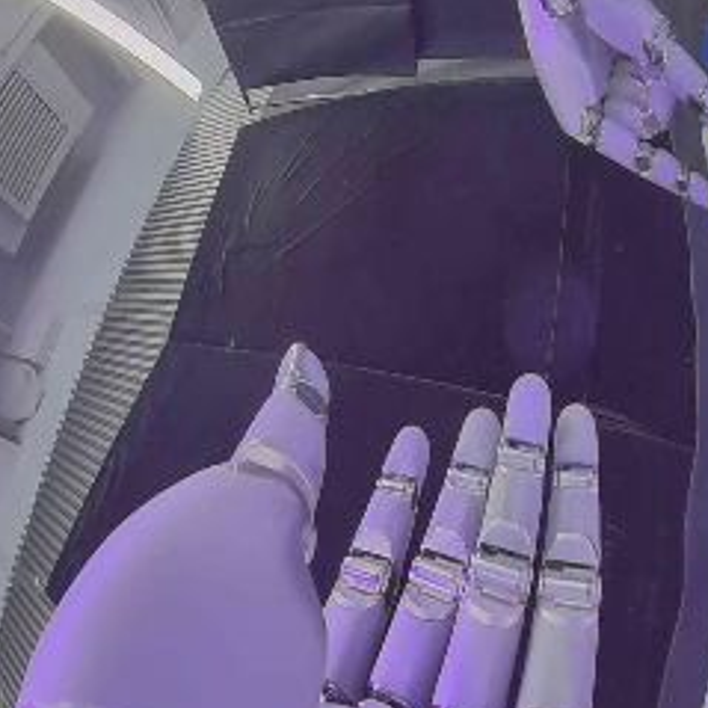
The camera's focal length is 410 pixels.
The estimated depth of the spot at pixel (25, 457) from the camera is 125 cm.
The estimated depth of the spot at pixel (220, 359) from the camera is 101 cm.
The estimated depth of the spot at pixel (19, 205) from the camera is 157 cm.
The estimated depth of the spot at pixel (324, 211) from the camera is 109 cm.
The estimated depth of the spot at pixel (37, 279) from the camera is 162 cm.
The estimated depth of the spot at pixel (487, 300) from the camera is 84 cm.
